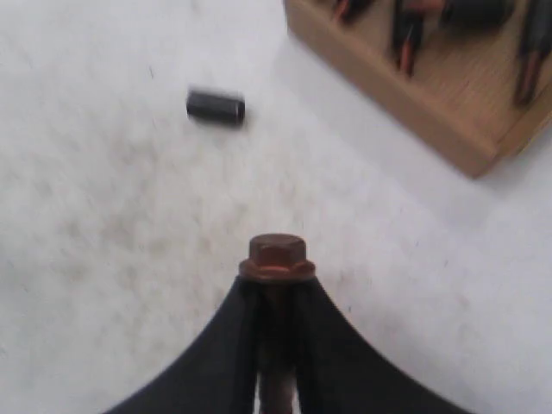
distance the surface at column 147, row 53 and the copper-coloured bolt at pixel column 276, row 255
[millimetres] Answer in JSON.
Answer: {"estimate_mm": 244}
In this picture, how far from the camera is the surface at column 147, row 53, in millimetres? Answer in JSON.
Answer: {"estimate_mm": 304}
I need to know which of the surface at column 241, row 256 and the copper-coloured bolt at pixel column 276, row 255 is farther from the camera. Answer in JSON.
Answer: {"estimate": "surface at column 241, row 256"}
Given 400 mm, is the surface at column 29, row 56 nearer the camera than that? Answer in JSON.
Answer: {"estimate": true}
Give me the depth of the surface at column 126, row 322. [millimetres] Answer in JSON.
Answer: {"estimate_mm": 253}
